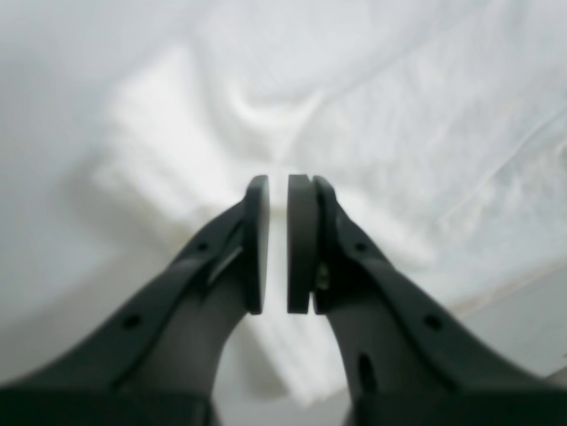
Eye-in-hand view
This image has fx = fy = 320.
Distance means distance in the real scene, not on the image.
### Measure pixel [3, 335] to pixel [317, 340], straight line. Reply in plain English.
Roughly 0.198 m.

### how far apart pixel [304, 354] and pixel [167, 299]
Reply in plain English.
0.143 m

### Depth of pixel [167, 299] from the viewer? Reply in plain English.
Somewhere near 0.068 m.

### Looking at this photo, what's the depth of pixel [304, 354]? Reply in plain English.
0.190 m.

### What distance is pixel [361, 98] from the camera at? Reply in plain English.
The camera is 0.148 m from pixel [361, 98].

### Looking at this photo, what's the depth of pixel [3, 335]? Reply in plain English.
0.202 m from the camera.

